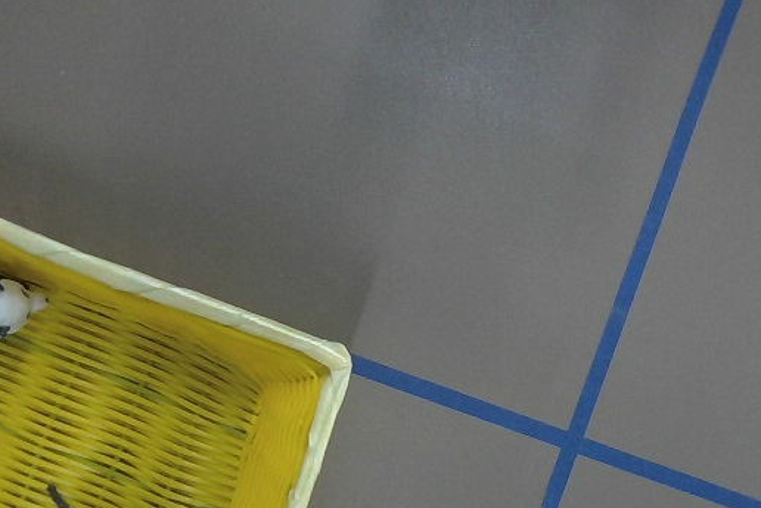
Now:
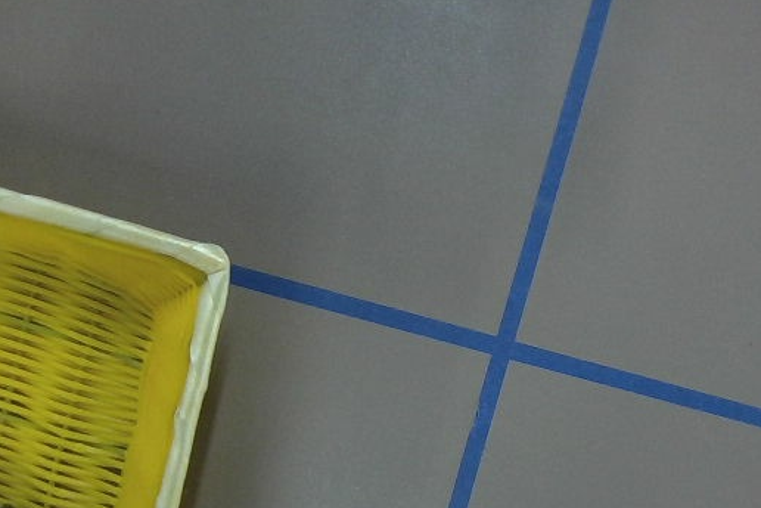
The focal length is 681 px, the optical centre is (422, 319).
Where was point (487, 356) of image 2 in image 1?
[556, 449]
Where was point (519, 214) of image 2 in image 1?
[597, 320]
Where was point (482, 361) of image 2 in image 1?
[552, 453]
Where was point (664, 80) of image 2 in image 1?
[737, 207]
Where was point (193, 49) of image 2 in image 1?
[315, 149]
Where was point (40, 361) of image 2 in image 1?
[151, 424]
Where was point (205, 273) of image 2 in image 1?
[329, 369]
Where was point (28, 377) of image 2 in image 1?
[138, 438]
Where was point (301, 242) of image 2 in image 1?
[396, 331]
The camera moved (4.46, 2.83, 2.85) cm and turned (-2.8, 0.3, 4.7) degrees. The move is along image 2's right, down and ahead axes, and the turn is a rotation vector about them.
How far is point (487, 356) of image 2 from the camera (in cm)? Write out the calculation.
Match in image 1: (556, 449)
Lens distortion: small
Without the rotation = (556, 449) rotated by (2.8, -0.3, -4.7) degrees = (560, 404)
Shift in x = 560 - 487 = 73 px
Pixels from centre = 560 - 422 = 138 px
Depth = (focal length * move right - pixels from centre * move ahead) / shift = (681 * 4.46 - 138 * 2.85) / 73 = (3037.26 - 393.3) / 73 = 2643.96 / 73 = 36.2 cm
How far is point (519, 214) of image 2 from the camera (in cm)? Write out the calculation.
Match in image 1: (597, 320)
Lens distortion: small
Without the rotation = (597, 320) rotated by (2.8, -0.3, -4.7) degrees = (592, 273)
Shift in x = 592 - 519 = 73 px
Pixels from centre = 592 - 422 = 170 px
Depth = (focal length * move right - pixels from centre * move ahead) / shift = (681 * 4.46 - 170 * 2.85) / 73 = (3037.26 - 484.5) / 73 = 2552.76 / 73 = 35.0 cm
